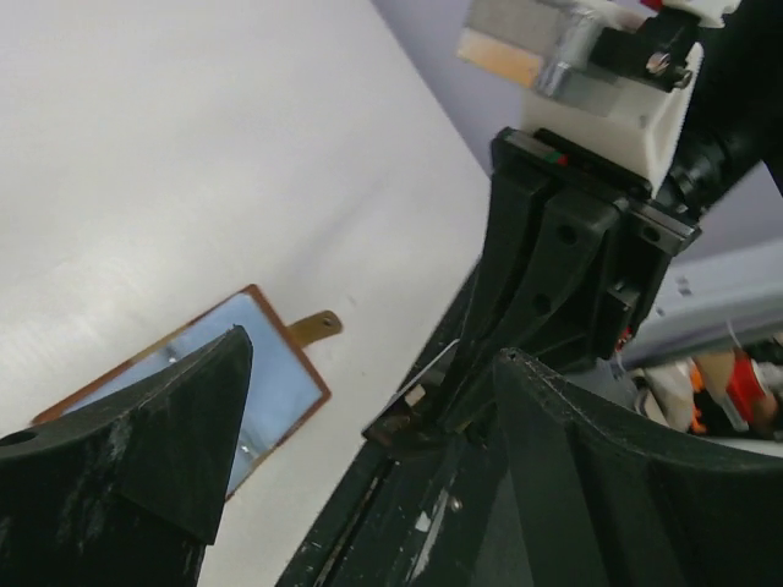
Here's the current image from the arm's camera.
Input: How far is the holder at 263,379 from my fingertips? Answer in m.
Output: 0.196
